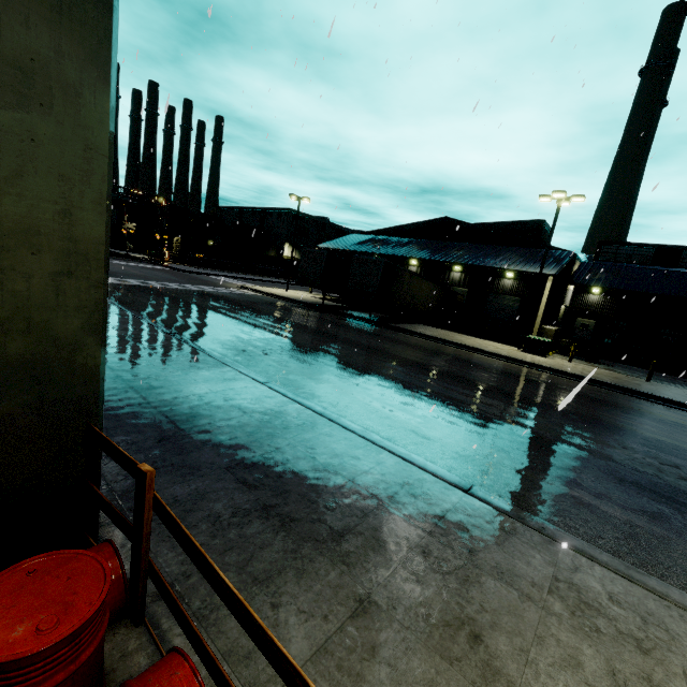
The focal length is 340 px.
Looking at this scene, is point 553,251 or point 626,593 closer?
point 626,593

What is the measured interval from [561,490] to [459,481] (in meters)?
2.38

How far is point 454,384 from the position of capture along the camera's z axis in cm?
1226

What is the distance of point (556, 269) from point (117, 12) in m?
28.5

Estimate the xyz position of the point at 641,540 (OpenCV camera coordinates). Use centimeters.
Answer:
(451, 298, 520)

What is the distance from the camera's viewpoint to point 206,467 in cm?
466

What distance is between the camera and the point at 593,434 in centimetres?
962

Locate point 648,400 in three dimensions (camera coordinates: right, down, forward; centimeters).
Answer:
(1358, 255, 1527)

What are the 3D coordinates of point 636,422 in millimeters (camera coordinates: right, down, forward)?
(9853, 2658, 11570)

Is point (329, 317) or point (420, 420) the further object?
point (329, 317)

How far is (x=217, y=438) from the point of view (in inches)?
214

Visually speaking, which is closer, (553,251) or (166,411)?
(166,411)

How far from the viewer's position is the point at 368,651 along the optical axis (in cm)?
272

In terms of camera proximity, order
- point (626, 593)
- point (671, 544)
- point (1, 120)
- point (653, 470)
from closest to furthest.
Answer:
point (1, 120) → point (626, 593) → point (671, 544) → point (653, 470)

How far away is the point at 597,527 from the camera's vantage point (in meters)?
5.33

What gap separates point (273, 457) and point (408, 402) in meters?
5.25

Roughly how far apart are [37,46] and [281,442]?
5.03 m

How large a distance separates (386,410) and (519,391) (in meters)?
7.03

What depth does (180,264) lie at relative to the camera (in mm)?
52500

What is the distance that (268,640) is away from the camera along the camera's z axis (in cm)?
163

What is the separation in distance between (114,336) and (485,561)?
1051 centimetres

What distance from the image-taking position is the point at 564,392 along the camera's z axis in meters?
14.1

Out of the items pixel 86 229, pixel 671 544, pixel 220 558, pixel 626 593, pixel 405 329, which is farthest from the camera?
pixel 405 329
